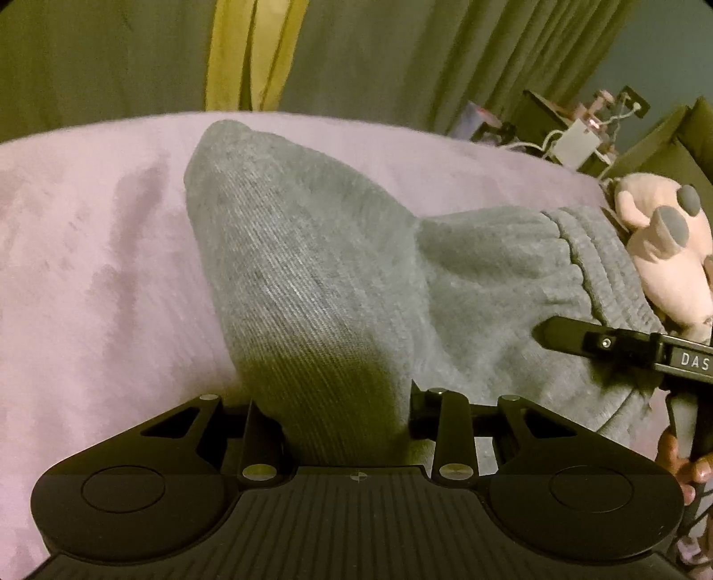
| the cluttered shelf distance from lens | 928 mm. |
